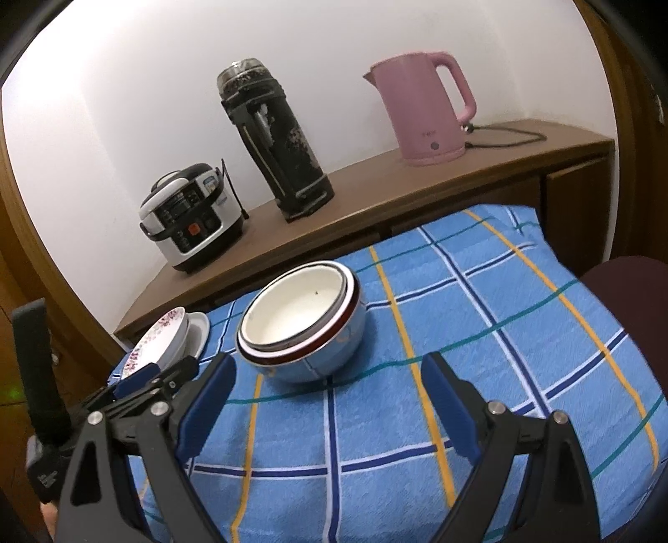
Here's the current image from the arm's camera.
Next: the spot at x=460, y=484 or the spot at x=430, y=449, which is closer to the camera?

The spot at x=460, y=484, I think.

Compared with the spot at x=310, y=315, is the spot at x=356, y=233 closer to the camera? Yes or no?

no

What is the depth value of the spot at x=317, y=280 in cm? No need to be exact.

I'd estimate 26 cm.

